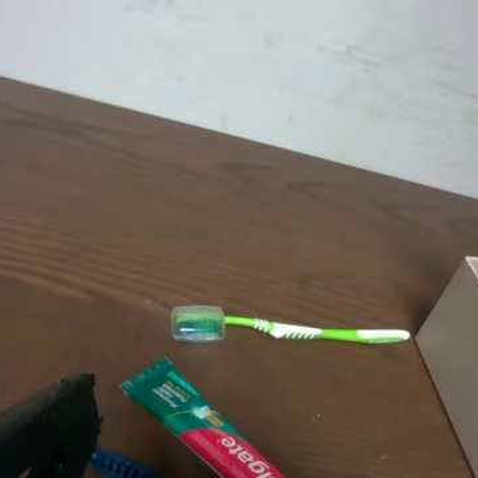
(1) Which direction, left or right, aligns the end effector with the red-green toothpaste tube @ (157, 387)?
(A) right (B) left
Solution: B
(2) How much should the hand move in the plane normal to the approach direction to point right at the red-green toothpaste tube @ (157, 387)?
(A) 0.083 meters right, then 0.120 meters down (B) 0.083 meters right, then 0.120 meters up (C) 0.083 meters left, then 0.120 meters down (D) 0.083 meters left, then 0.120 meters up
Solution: C
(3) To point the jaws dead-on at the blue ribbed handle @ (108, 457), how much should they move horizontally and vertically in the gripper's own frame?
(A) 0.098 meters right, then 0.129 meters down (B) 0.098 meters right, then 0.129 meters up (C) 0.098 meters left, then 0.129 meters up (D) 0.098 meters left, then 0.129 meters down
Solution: D
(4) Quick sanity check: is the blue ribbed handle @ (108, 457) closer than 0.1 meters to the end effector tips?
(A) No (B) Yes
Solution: A
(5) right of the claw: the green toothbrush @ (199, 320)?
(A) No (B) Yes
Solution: A
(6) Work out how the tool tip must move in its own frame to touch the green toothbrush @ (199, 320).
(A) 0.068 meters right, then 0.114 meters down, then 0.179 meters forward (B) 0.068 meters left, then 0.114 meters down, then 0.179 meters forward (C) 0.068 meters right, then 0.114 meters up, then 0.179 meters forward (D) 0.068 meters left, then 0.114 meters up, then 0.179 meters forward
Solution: B
